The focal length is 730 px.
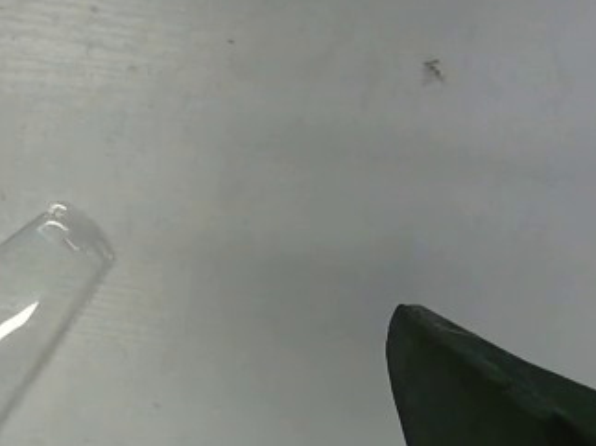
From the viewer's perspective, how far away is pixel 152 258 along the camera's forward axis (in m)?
0.327

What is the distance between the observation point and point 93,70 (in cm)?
30.9

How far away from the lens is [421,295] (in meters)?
0.349

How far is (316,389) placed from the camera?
34.9 centimetres

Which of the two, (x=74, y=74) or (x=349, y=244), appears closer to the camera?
(x=74, y=74)

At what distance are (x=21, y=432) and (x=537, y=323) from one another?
0.250 metres

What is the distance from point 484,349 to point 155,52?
0.764 feet

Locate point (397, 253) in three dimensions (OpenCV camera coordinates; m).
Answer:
(0.044, 0.014, 0.344)

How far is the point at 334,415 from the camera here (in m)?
0.352

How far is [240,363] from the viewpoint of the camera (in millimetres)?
341

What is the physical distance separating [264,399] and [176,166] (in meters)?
0.118

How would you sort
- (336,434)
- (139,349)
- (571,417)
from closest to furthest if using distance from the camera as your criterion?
1. (571,417)
2. (139,349)
3. (336,434)

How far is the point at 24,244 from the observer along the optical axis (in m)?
0.317

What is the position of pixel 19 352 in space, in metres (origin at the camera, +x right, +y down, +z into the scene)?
(-0.130, 0.061, 0.324)

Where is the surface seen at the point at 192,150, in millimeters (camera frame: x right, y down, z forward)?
(-47, -32, 322)

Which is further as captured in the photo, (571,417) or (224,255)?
(224,255)

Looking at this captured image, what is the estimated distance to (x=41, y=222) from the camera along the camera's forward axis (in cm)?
31.6

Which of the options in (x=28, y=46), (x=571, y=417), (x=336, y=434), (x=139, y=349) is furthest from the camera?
(x=336, y=434)

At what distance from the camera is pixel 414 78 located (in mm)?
332

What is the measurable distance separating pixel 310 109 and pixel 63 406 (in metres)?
0.180

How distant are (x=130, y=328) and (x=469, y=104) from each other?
0.184 meters

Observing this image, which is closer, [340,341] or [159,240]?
[159,240]
